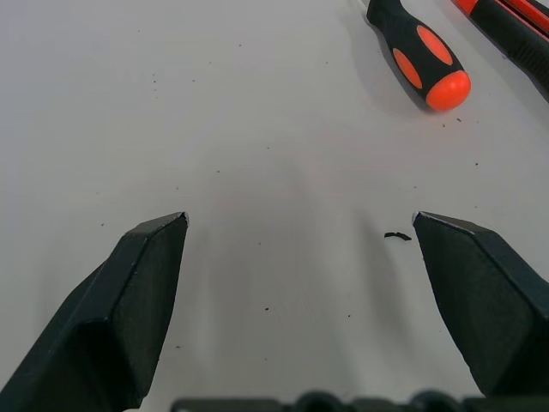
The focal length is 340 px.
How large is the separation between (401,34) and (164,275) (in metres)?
0.19

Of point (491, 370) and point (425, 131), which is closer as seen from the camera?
point (491, 370)

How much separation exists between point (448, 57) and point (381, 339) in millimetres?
143

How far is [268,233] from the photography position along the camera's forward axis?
16.1 cm

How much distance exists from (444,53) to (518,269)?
148 mm

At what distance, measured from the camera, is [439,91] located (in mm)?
172

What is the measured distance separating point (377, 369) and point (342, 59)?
175 millimetres

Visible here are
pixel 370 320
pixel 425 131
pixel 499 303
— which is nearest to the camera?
pixel 499 303

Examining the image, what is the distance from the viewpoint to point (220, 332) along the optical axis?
0.460 ft

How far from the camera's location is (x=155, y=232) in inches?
3.11

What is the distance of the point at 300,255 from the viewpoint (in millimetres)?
156

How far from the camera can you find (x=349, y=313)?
0.14 meters

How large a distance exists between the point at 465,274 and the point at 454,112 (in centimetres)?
15.1

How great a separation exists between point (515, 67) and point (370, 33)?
0.306 feet

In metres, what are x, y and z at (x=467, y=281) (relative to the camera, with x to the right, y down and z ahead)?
(0.044, 0.017, 0.076)

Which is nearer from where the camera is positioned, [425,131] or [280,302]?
[280,302]

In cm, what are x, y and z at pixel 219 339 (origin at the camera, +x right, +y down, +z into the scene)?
(-2.3, 5.5, 13.9)

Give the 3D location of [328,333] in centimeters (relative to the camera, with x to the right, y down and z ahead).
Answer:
(2.2, 5.3, 14.1)

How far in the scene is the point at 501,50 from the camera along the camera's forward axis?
0.21 metres

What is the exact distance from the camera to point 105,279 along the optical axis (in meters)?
0.06

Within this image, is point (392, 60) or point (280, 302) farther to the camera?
point (392, 60)

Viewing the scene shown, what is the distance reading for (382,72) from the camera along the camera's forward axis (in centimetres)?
20.7

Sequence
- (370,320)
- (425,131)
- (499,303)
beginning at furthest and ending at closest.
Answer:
(425,131), (370,320), (499,303)
